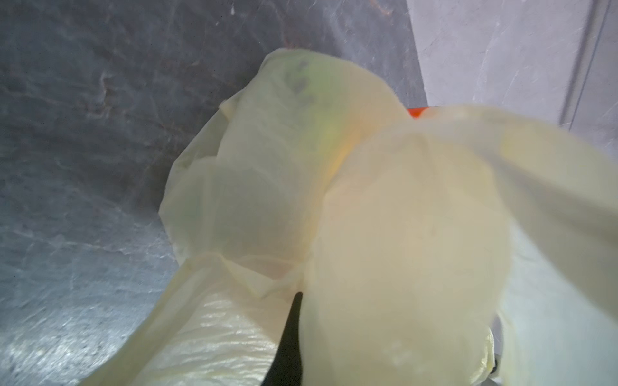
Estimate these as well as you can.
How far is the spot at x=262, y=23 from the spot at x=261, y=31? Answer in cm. About 0.6 centimeters.
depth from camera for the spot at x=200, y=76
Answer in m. I'd say 0.143 meters.
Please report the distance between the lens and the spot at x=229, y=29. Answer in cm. That's 15.3 centimeters.
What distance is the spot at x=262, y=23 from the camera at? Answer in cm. It's about 17.1 centimeters away.
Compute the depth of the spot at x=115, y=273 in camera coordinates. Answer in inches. 4.8 inches, roughly.
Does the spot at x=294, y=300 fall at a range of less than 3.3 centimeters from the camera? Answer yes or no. No
